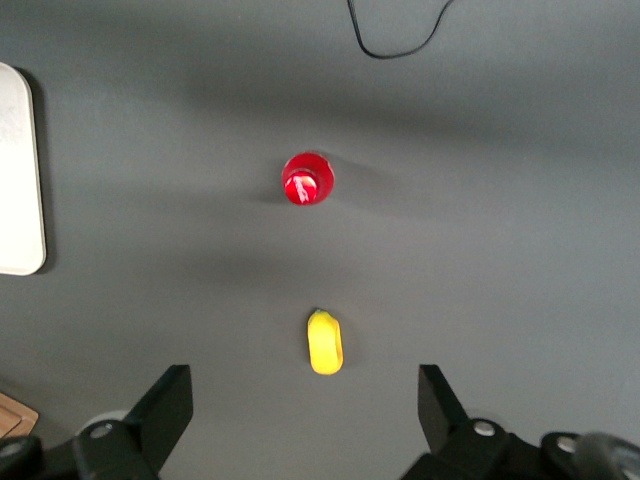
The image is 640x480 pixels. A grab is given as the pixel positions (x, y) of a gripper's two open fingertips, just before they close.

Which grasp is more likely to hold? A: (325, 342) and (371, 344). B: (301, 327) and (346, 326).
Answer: B

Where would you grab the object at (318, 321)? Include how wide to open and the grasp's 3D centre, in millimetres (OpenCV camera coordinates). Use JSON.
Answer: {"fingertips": [[303, 340], [348, 336]], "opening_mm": 61, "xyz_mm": [2, 132, 518]}

